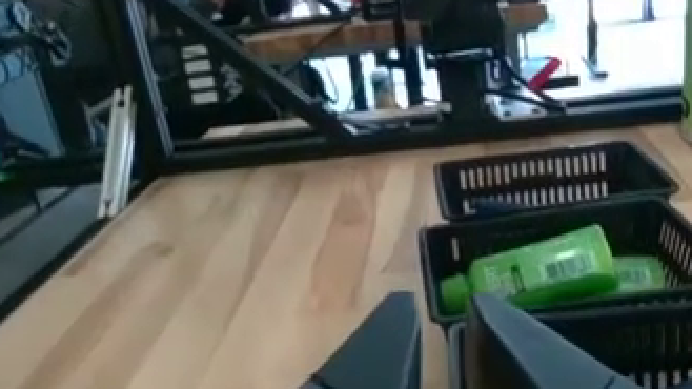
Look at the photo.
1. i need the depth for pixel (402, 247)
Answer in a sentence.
The distance from the camera to pixel (402, 247) is 53.7 centimetres.
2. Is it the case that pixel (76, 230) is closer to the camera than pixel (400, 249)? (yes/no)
no
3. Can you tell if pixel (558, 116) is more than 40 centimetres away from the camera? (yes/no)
yes
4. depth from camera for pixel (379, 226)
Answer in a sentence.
The estimated depth of pixel (379, 226) from the camera is 58.2 centimetres.
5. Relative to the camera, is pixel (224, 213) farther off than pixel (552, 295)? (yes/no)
yes
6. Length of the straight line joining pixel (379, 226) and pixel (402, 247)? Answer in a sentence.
The vector from pixel (379, 226) to pixel (402, 247) has a length of 5.0 centimetres.
